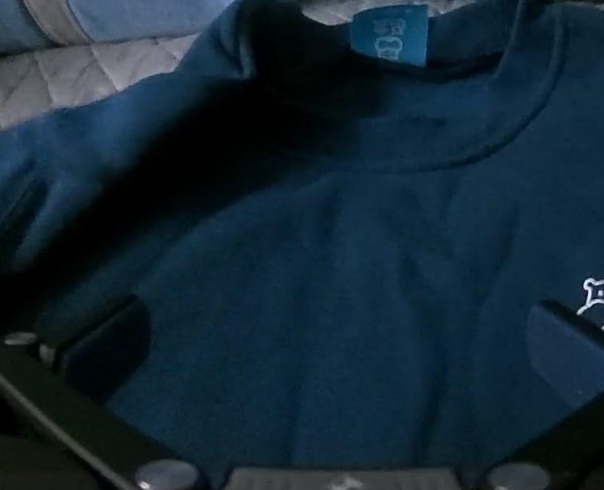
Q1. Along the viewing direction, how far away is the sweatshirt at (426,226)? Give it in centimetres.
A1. 22.9 centimetres

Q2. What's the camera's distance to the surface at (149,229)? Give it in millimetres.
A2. 252 millimetres

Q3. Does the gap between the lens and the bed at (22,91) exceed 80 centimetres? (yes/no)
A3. No

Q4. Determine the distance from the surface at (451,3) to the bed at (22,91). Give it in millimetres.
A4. 314 millimetres

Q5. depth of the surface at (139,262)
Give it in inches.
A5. 9.5 inches

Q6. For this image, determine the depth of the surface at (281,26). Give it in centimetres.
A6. 29.7 centimetres

